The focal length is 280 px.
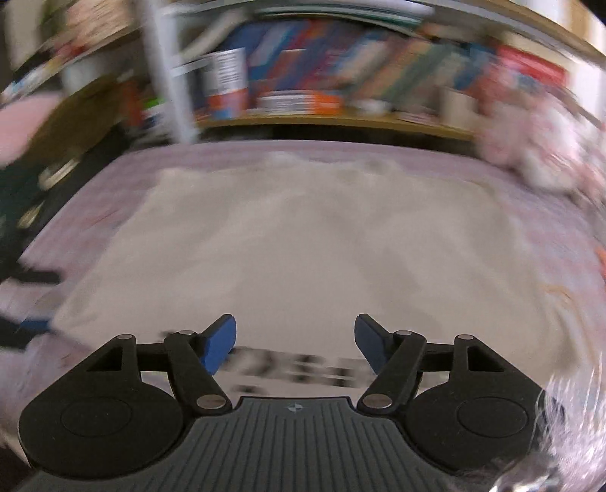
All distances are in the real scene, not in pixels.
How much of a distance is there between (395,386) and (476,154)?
0.517 m

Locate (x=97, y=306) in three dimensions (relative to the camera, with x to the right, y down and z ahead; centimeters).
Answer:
(-19.3, 5.4, 22.9)

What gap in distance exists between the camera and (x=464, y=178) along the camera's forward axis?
0.351 metres

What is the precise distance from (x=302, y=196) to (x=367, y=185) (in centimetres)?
8.3

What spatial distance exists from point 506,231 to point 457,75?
1.192 feet

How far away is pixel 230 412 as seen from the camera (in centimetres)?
5.4

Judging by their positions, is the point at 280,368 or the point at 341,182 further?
the point at 341,182

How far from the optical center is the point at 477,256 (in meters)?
0.245

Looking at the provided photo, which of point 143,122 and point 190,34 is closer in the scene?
point 190,34

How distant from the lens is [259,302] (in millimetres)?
227

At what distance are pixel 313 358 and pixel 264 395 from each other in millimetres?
43

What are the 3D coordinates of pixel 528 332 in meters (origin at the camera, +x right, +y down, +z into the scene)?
(0.206, 0.071, 0.177)

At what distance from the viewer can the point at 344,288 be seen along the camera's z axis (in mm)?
231

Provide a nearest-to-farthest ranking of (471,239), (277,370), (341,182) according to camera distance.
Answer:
(277,370), (471,239), (341,182)

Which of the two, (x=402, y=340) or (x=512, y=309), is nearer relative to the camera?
(x=402, y=340)

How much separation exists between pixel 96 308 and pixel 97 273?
0.174ft

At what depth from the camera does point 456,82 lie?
419mm

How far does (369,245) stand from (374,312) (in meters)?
0.076

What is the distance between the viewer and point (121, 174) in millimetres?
436

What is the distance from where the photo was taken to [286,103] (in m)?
0.496

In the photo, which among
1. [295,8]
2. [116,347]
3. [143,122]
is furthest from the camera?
[143,122]

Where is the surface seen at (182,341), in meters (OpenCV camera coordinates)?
(-0.036, 0.029, 0.084)

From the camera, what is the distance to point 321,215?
303 millimetres
